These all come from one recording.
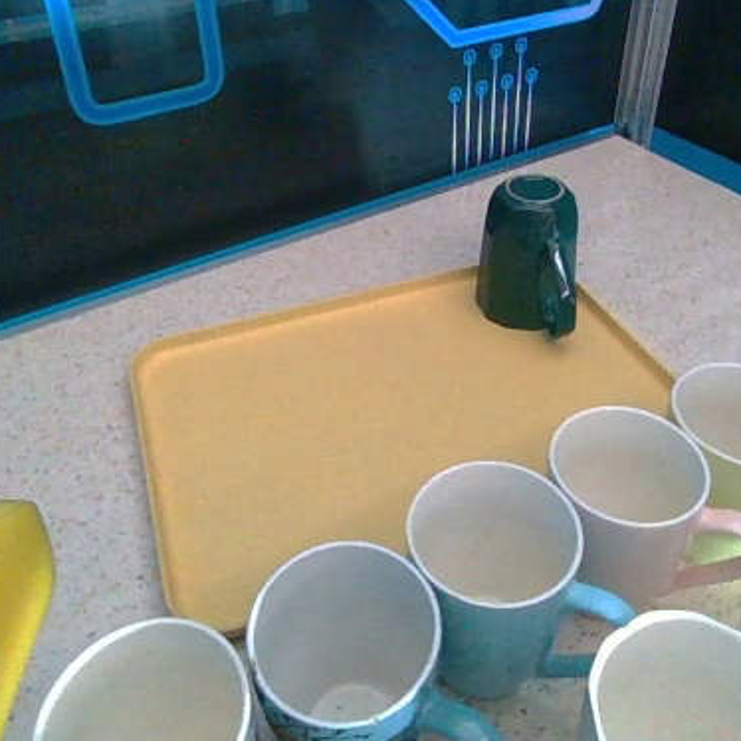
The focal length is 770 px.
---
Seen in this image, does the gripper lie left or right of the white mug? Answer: Left.
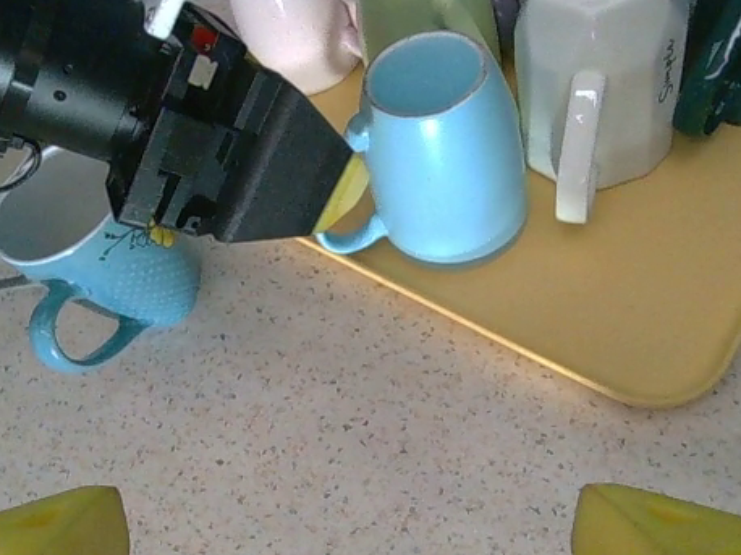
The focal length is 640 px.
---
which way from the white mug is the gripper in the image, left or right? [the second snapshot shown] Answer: Left.
